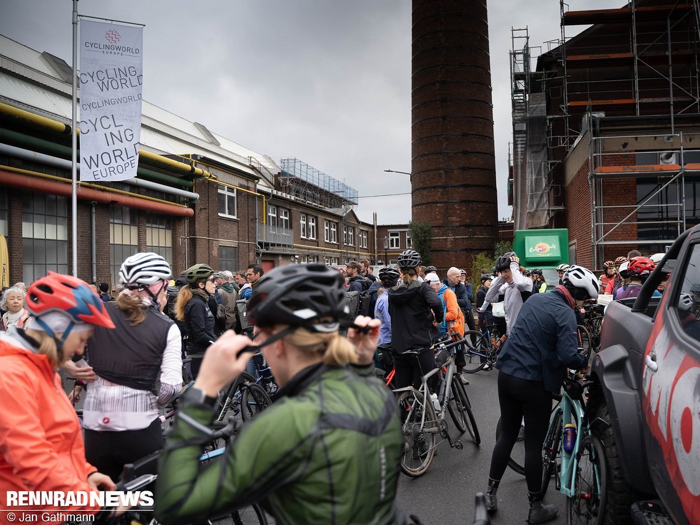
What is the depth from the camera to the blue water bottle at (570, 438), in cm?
363.1
